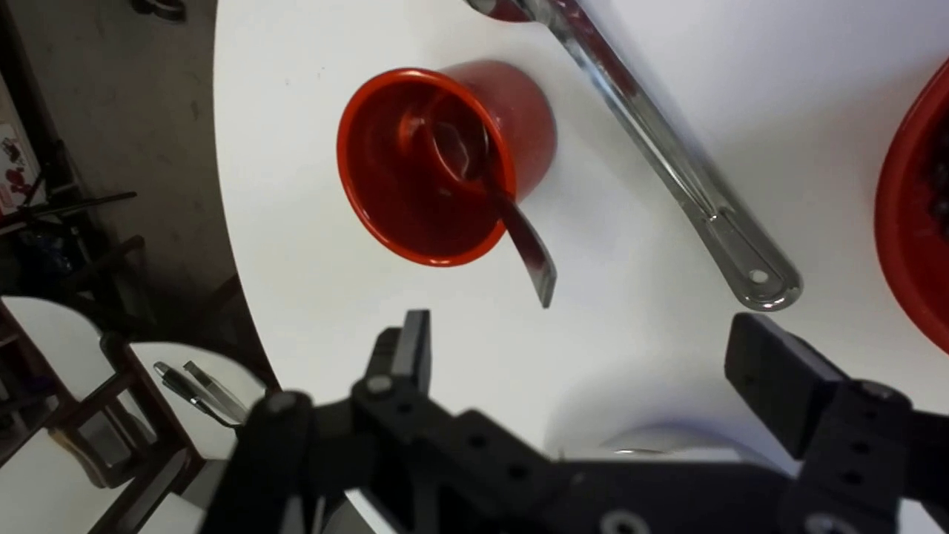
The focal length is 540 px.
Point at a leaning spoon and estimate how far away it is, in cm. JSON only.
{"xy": [530, 248], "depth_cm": 20.1}
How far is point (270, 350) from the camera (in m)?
0.496
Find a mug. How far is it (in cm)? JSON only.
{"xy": [528, 126], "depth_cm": 26.0}
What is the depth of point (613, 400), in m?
0.355
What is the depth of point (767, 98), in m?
0.243
